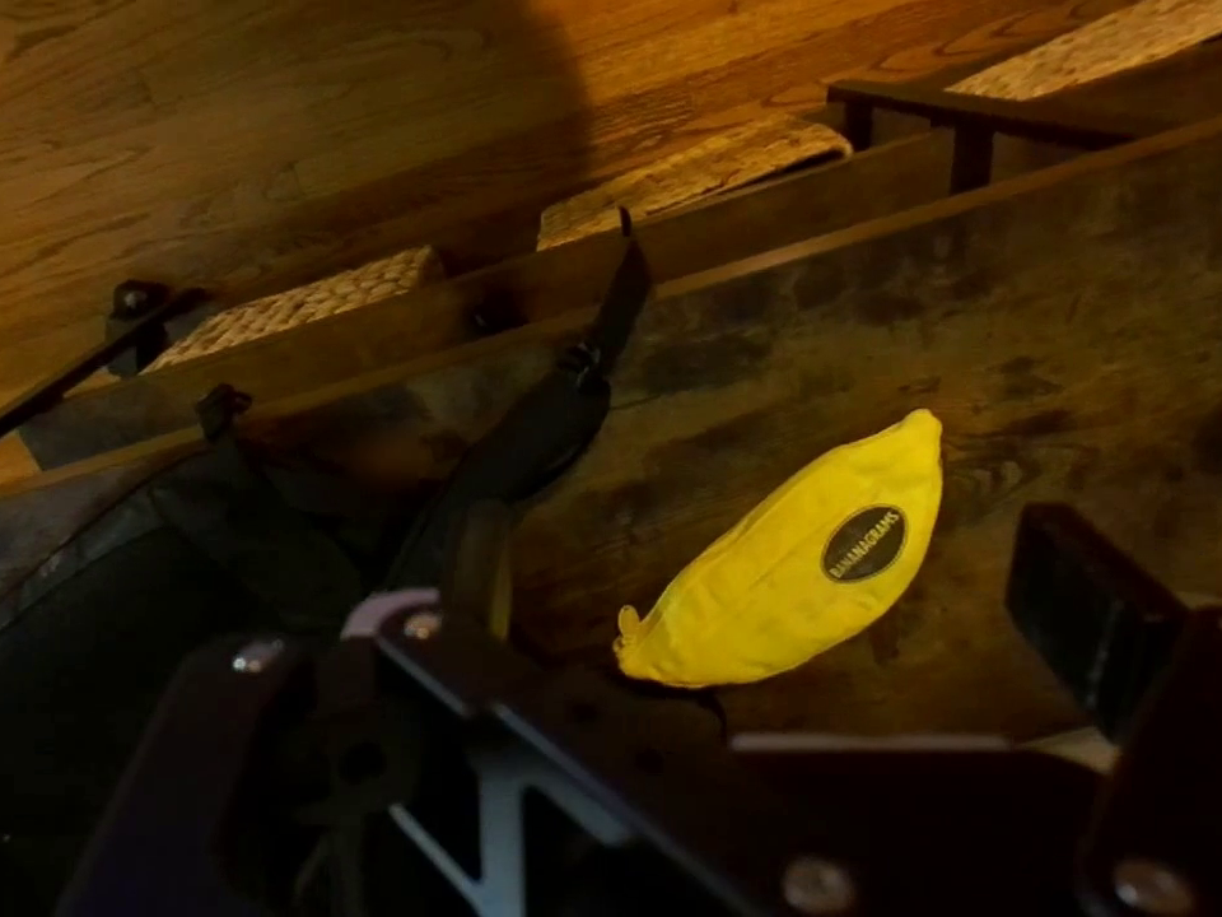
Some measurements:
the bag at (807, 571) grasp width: 83 millimeters
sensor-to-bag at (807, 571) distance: 490 millimeters
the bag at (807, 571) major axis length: 191 millimeters
